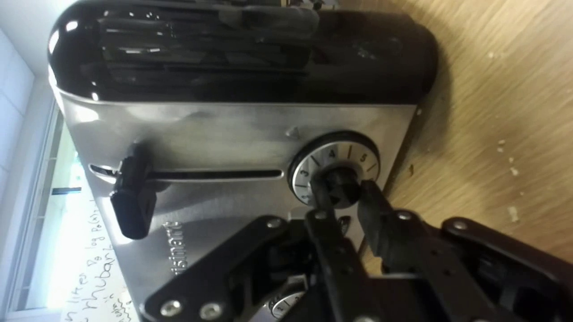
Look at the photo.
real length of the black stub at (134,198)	34 millimeters
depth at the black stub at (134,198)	132 millimeters
